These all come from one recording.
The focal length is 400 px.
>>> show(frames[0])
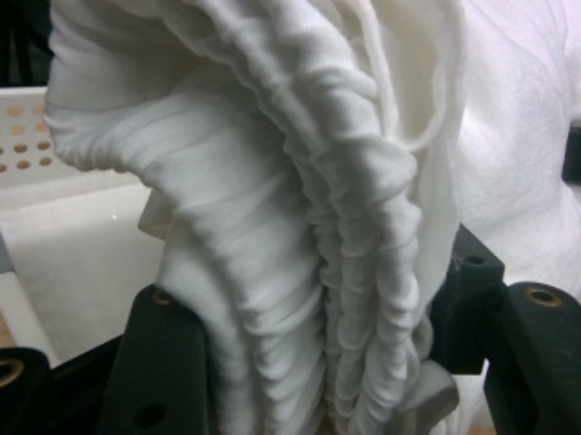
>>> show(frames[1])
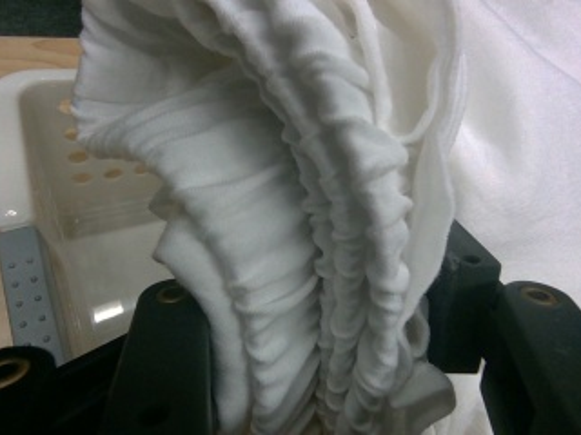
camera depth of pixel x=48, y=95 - 0.15 metres
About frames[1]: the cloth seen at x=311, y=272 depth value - 0.08 metres
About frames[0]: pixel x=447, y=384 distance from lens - 0.07 metres
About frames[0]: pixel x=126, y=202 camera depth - 0.33 metres
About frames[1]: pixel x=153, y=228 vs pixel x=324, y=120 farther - Pixel x=153, y=228
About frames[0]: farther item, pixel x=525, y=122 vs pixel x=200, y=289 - Pixel x=525, y=122
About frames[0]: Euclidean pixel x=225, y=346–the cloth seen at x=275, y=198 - 0.03 metres
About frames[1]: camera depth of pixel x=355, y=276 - 0.07 metres
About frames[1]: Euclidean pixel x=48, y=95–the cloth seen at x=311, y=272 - 0.14 metres
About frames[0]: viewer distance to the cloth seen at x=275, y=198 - 0.07 metres
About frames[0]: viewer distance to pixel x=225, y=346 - 0.07 metres
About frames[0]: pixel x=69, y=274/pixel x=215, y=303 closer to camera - Pixel x=215, y=303
